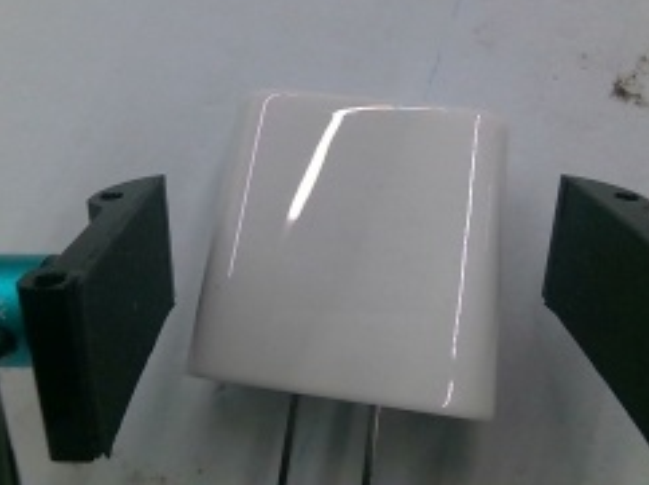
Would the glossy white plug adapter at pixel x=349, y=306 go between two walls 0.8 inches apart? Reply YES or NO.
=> NO.
